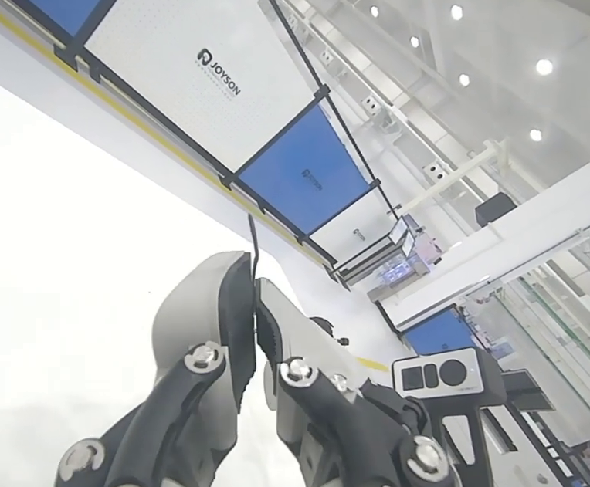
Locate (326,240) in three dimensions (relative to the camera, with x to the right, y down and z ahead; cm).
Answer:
(32.0, -2.0, 376.2)

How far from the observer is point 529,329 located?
431.6cm

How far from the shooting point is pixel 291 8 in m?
5.408

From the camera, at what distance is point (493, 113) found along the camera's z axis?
4.530 metres

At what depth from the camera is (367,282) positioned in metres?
4.203

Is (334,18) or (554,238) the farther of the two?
(334,18)

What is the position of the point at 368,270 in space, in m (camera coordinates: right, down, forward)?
(0.795, 0.310, 3.929)

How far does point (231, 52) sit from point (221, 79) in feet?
0.535

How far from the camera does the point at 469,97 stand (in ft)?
15.540

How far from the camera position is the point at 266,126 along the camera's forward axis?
8.443 ft

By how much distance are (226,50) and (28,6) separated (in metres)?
1.000

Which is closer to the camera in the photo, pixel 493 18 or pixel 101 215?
pixel 101 215

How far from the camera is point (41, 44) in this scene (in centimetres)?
167.1

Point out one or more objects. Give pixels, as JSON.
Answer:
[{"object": "zip tie", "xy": [254, 239]}]

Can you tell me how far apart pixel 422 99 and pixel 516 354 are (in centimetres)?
340.8

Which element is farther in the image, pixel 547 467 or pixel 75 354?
pixel 547 467

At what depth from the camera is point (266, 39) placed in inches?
85.78

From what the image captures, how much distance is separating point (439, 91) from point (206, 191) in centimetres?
395.7
